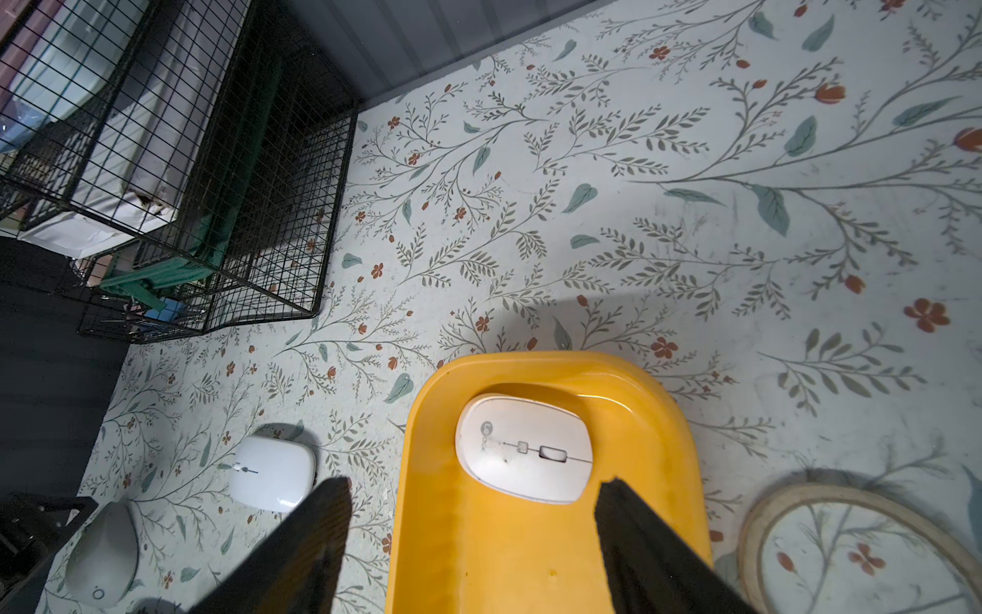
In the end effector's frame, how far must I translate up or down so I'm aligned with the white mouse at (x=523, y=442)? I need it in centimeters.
9.0 cm down
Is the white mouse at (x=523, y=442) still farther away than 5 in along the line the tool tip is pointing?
nope
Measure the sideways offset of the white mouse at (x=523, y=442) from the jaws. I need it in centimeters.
3.0 cm right
